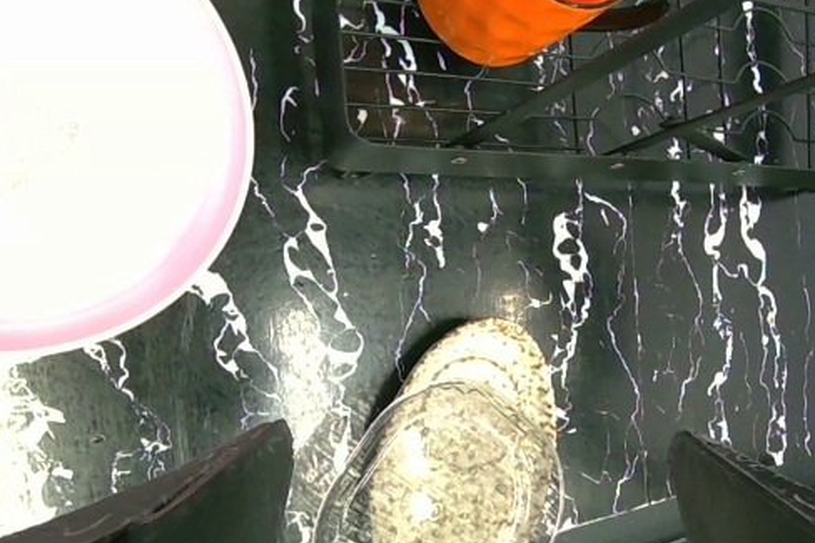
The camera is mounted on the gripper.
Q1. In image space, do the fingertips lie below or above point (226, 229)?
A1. Below.

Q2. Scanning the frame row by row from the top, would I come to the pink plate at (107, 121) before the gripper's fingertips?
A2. Yes.

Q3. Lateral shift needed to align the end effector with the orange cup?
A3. Right 2 mm.

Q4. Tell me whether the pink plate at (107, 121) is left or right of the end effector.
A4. Left.

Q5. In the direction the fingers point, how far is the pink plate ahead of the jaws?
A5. Around 183 mm.

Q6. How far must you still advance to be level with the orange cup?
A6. Around 224 mm.

